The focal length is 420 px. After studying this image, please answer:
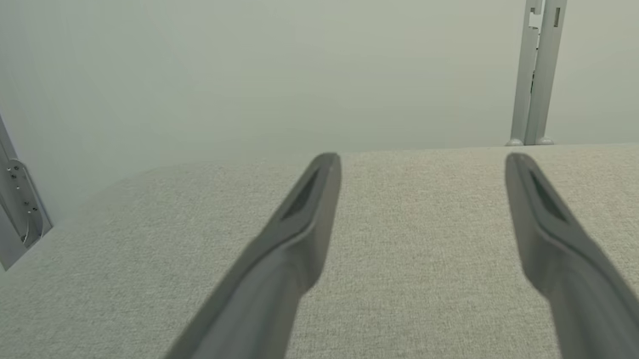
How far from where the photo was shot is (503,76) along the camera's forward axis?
728 mm

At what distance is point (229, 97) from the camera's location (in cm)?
81.8

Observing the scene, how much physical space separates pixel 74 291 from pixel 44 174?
0.691m

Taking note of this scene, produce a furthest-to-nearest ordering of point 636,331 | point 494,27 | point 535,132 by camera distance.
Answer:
point 535,132 → point 494,27 → point 636,331

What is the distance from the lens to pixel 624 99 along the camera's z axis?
0.717 metres

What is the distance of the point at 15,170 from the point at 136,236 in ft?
2.198

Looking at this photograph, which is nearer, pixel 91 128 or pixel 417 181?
pixel 417 181

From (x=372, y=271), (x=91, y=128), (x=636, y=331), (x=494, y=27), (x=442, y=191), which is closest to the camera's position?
(x=636, y=331)

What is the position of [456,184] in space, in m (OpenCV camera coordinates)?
(0.145, 0.006, 0.421)

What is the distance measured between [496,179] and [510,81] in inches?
15.96

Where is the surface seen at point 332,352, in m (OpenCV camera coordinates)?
(0.010, 0.110, 0.276)

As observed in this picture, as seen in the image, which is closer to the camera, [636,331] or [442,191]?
[636,331]

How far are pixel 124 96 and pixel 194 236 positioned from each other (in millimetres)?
542

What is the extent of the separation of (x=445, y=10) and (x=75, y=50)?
2.188ft

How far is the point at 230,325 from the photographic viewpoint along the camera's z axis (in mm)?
69

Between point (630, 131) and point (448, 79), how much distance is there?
414mm

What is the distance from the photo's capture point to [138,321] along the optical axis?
12.96 inches

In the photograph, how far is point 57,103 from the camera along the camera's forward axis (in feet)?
2.843

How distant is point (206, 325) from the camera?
69 mm

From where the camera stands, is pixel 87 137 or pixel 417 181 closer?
pixel 417 181

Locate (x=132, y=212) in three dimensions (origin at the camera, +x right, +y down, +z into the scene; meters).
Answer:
(-0.185, 0.032, 0.469)

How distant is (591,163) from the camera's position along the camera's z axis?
42.9 centimetres

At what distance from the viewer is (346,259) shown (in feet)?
1.130
